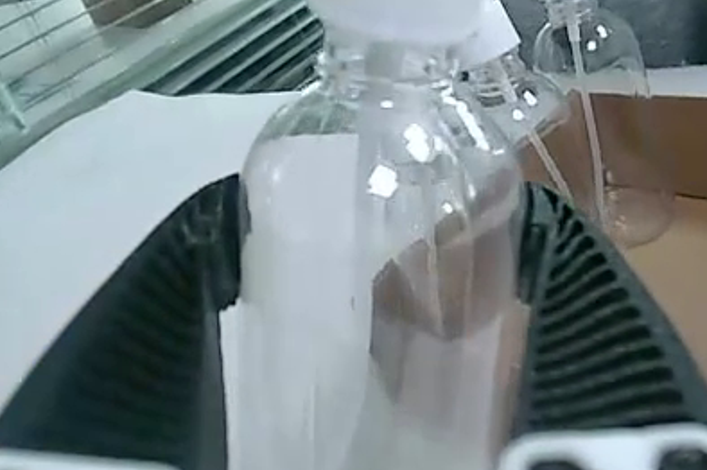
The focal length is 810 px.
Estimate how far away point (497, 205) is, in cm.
12.4
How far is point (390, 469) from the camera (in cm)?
13.0
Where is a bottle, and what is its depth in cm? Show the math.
Position in the image: (587, 51)
Edge pixels: (557, 78), (639, 46)
Size in the image = √((639 - 557)² + (78 - 46)²) = 88 px
True size ≈ 3.6 cm
Distance = focal length · true size / size in the image = 810 · 3.6 / 88 = 33.1 cm
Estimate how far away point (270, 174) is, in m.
0.121
